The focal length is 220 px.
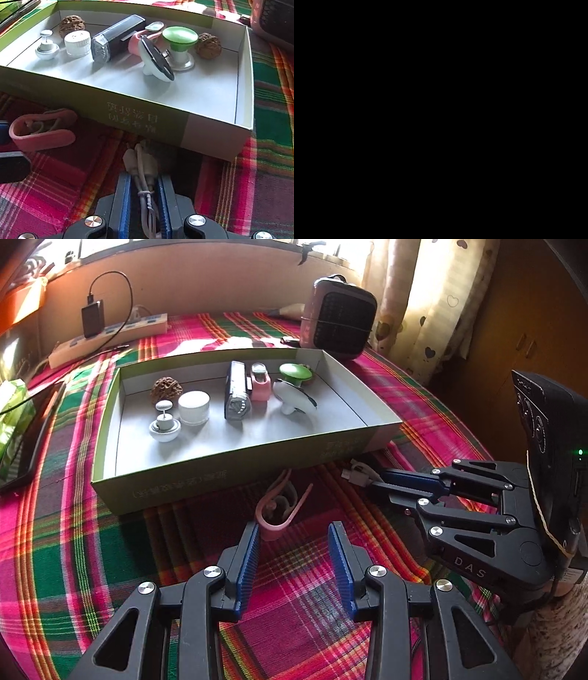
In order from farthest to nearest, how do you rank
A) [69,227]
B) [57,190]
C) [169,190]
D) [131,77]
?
[131,77] → [57,190] → [169,190] → [69,227]

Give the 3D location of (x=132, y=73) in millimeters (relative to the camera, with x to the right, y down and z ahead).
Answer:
(-13, -42, 196)

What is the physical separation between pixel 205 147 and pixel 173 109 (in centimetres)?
3.6

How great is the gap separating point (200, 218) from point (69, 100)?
4.56 inches

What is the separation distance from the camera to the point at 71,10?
254 mm

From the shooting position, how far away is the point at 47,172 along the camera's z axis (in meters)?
0.133

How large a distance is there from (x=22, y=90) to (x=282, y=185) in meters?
0.215

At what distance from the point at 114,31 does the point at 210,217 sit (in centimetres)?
17.6

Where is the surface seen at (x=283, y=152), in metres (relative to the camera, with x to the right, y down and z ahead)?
(0.106, 0.025, 0.145)

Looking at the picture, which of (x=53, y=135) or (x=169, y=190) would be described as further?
(x=53, y=135)

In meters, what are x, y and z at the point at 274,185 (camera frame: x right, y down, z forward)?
(0.088, 0.045, 0.129)

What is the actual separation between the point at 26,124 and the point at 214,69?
172 millimetres

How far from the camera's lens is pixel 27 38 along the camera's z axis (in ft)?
0.732

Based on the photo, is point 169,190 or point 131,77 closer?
point 169,190

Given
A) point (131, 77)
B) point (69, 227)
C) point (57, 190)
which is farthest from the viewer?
point (131, 77)

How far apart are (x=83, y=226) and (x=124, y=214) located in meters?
0.018

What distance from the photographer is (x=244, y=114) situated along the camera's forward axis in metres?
0.137

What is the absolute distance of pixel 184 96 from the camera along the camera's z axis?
7.02 inches

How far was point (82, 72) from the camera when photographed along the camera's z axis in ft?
0.647

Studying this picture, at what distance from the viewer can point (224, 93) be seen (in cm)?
18.2

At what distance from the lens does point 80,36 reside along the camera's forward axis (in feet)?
0.678

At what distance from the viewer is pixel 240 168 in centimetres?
13.8

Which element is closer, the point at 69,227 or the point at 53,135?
the point at 69,227
